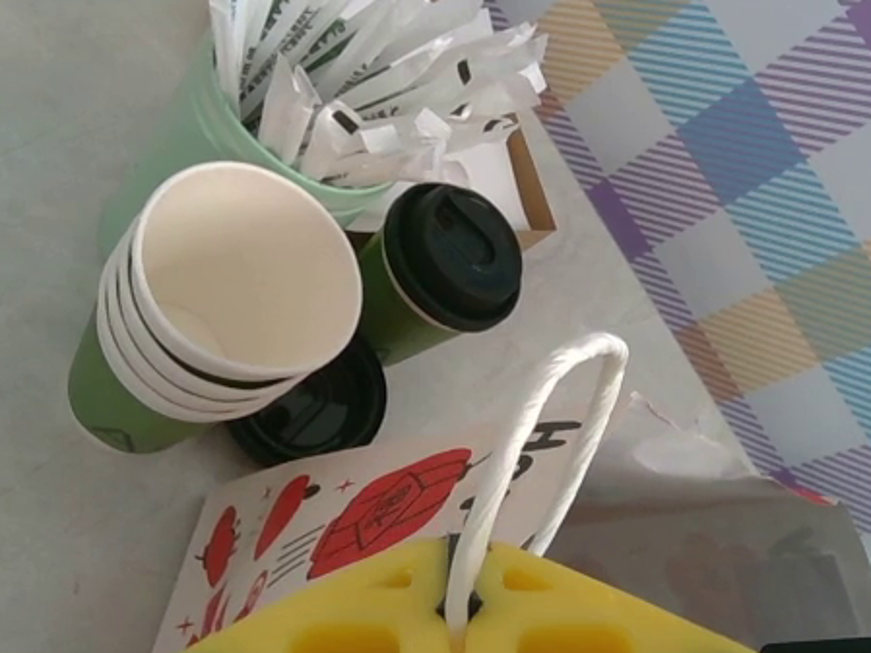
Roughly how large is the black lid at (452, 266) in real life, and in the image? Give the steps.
Physical size ≈ 7.8 cm
Edge pixels: (452, 186), (452, 328)
Apparent size = 328 - 186 = 142 px
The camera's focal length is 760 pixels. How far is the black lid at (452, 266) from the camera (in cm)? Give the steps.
Depth = focal length · physical size / apparent size = 760 · 7.8 / 142 = 41.7 cm
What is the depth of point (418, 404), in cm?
50.4
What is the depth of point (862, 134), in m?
0.641
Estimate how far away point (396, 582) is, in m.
0.080
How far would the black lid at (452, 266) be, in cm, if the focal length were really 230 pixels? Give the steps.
Depth = focal length · physical size / apparent size = 230 · 7.8 / 142 = 12.6 cm
